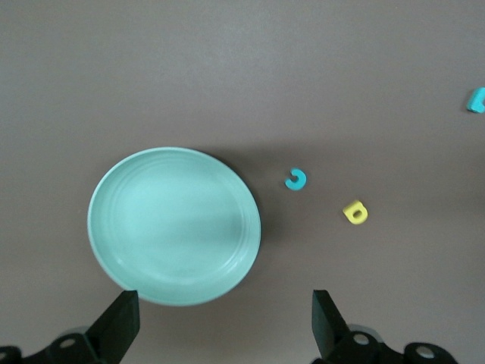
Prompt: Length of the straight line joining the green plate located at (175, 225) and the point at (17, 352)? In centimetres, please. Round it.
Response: Approximately 26 cm.

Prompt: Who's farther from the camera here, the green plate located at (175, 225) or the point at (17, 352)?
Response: The green plate located at (175, 225).

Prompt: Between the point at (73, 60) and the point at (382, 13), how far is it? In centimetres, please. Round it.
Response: Approximately 33 cm.

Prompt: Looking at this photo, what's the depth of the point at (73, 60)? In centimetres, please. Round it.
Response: Approximately 31 cm.

